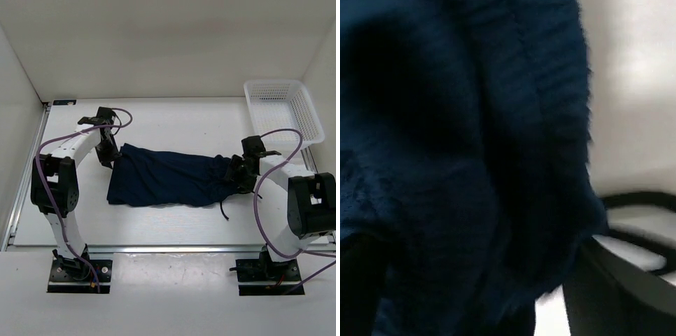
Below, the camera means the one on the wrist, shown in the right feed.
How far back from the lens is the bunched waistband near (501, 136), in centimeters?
About 11.6 cm from the camera.

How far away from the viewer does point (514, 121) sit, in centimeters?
Its depth is about 11.4 cm.

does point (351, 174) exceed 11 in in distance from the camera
no

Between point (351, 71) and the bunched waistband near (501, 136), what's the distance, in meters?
It's about 0.048 m.

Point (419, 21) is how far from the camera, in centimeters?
The camera is 10.6 cm from point (419, 21).

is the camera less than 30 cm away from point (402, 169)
yes

